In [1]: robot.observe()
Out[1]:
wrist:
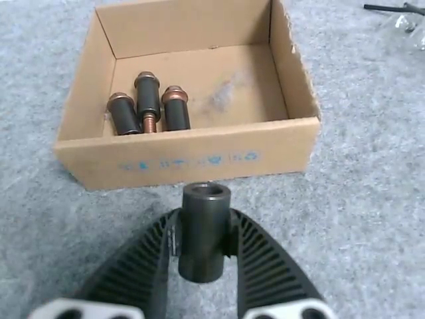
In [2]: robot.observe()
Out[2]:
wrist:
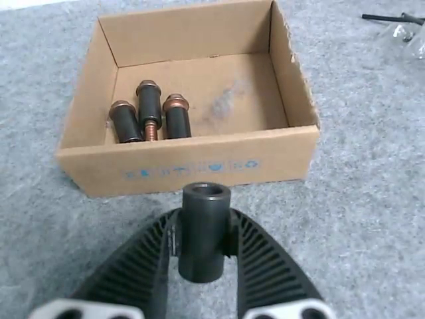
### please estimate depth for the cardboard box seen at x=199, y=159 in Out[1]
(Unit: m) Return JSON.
{"estimate_m": 0.182}

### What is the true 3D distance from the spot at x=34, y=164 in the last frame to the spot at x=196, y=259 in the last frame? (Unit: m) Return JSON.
{"estimate_m": 0.175}

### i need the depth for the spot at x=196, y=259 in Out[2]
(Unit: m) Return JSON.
{"estimate_m": 0.121}

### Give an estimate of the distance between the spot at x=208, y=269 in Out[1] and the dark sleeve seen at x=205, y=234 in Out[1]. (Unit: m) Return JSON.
{"estimate_m": 0.015}

